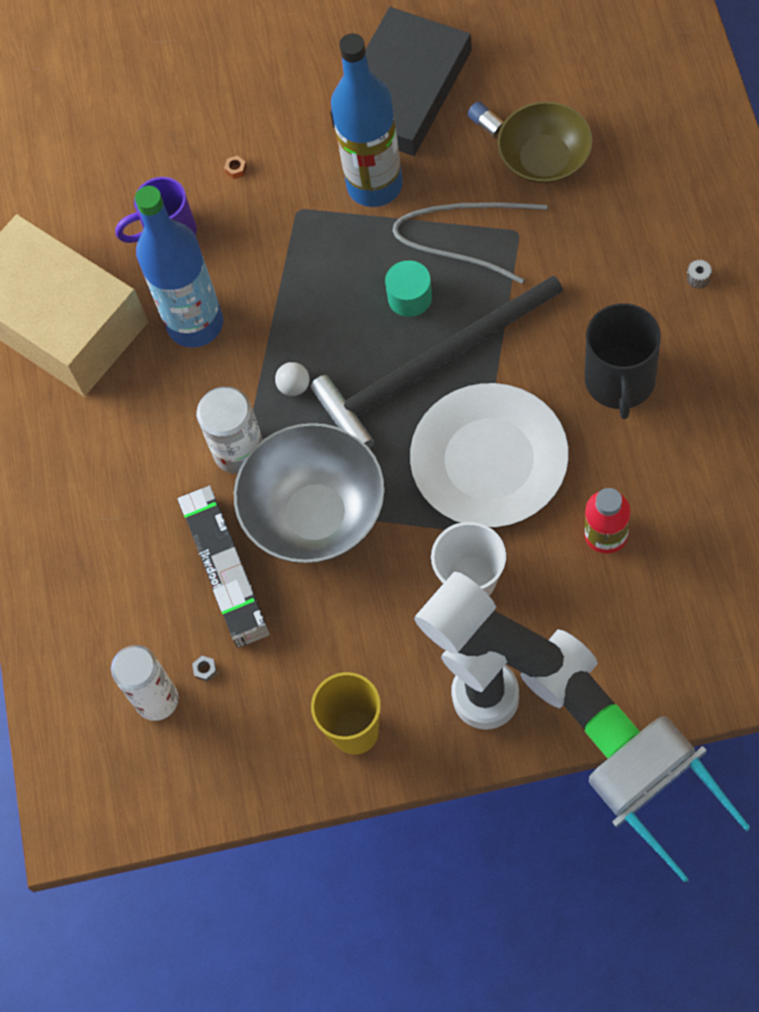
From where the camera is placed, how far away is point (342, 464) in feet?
7.36

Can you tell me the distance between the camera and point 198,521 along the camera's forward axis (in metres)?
2.21

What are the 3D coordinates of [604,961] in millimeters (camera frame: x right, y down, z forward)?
(325, 658, 2605)

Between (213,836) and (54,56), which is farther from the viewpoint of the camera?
(54,56)

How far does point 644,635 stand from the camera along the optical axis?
2.15 meters

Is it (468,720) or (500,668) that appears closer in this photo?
(500,668)

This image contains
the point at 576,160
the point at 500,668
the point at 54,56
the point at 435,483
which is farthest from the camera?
the point at 54,56

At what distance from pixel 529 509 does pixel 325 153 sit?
1.971ft

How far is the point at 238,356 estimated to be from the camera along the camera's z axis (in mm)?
2342

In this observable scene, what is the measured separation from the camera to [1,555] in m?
2.26

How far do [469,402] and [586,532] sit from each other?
233 mm

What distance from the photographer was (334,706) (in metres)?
2.10

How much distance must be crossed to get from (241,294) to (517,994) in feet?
3.54

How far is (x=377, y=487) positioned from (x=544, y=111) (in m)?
0.59

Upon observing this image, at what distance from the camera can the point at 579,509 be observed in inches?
87.26

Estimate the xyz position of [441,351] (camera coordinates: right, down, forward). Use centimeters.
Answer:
(7.8, -19.6, 228.9)

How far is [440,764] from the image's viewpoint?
2.11 m
